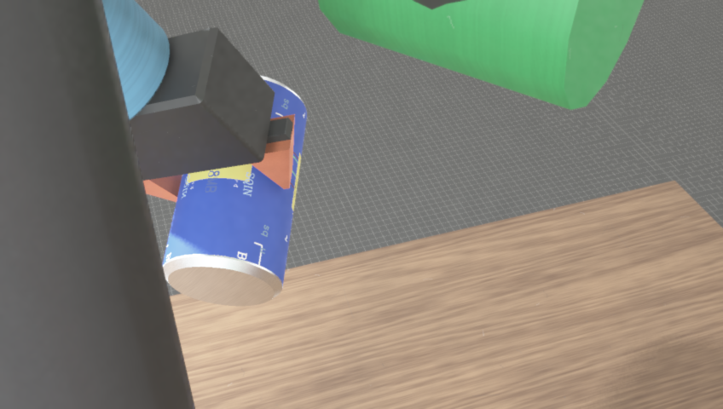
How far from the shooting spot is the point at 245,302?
1.522ft

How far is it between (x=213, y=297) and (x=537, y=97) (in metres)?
0.270

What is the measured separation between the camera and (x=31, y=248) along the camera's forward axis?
0.140 metres

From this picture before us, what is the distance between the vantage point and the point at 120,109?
15.4 centimetres

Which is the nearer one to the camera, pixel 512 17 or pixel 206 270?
pixel 512 17

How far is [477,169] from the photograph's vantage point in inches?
71.42

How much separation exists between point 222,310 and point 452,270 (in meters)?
0.189

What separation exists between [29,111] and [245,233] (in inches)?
11.84

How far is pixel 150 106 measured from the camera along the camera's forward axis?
1.201ft

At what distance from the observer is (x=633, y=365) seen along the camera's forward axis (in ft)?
1.954

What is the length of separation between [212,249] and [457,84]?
172.4cm

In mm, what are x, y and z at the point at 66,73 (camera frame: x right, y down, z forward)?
(-47, -21, 131)

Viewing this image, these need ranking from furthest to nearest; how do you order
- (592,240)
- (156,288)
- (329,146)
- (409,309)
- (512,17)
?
(329,146)
(592,240)
(409,309)
(512,17)
(156,288)

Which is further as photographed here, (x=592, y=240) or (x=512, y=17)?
(x=592, y=240)

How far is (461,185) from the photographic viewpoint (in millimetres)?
1770

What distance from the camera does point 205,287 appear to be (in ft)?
1.468

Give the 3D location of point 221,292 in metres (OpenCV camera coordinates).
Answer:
(-0.078, 0.049, 0.453)
